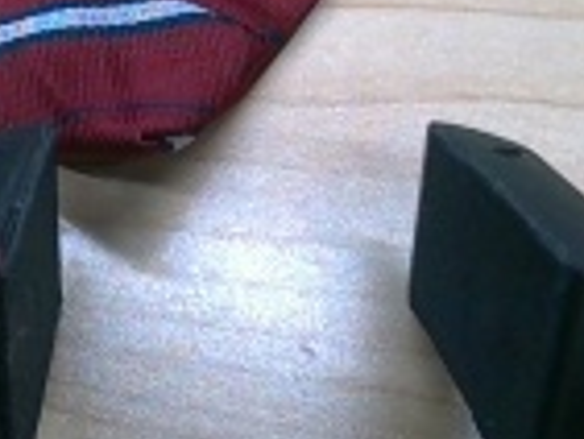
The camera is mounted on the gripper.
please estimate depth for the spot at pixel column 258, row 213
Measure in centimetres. 11.8 cm.
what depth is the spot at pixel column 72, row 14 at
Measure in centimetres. 11.9 cm.
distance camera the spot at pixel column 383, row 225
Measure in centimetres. 12.0 cm.
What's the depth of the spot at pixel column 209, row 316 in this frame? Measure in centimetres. 11.1 cm.
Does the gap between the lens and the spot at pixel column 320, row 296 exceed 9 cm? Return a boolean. True
